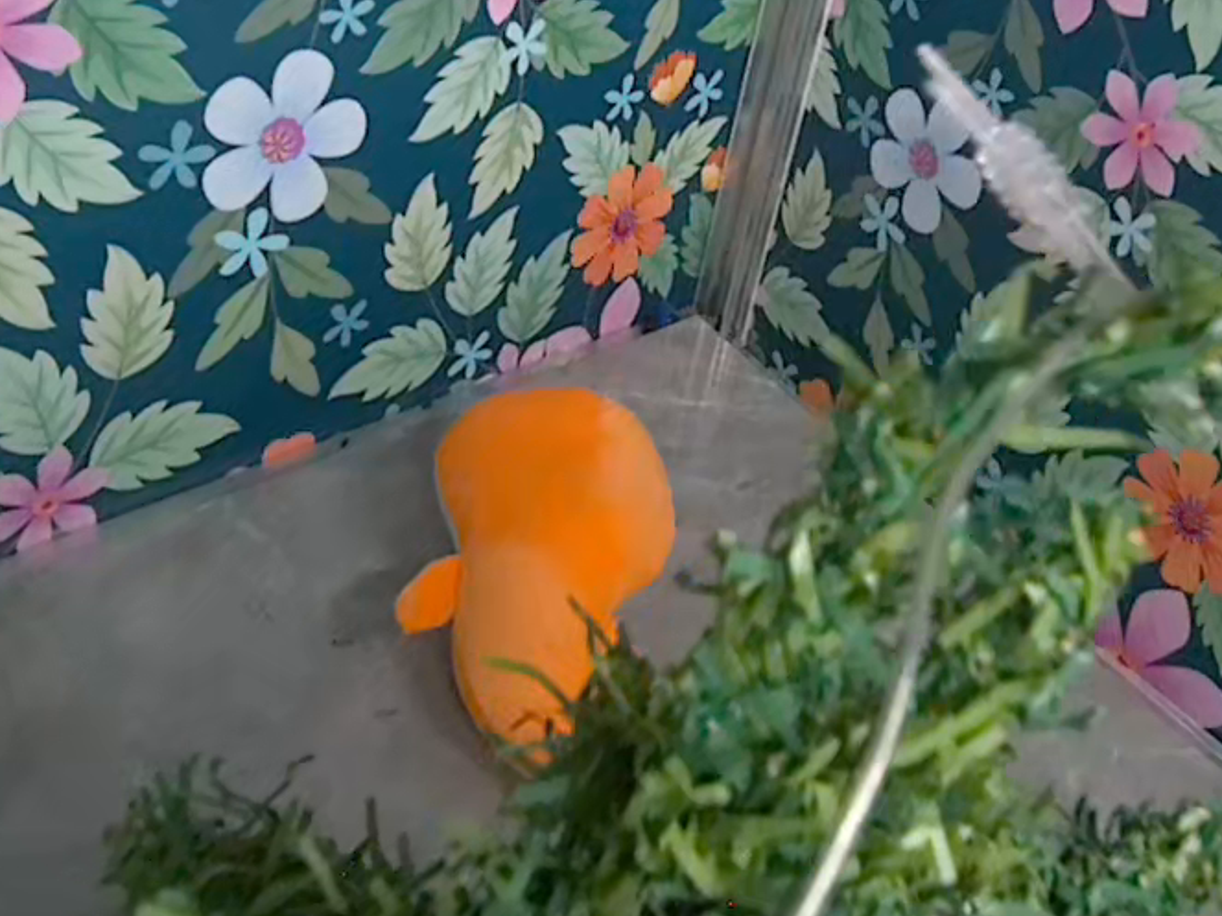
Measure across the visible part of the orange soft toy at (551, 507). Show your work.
Actual span ≈ 14.2 cm
Endpoints: (455, 664), (616, 404)
Span in the image = √((616 − 455)² + (664 − 404)²) = 306 px
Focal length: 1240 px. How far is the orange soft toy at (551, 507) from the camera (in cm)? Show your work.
Depth = focal length × actual span / span in the image = 1240 × 14.2 / 306 = 57.5 cm
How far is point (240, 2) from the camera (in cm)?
57.2
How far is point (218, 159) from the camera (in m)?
0.605
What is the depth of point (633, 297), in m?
0.889
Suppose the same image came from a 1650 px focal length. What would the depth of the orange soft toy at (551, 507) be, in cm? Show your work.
Depth = focal length × actual span / span in the image = 1650 × 14.2 / 306 = 76.6 cm
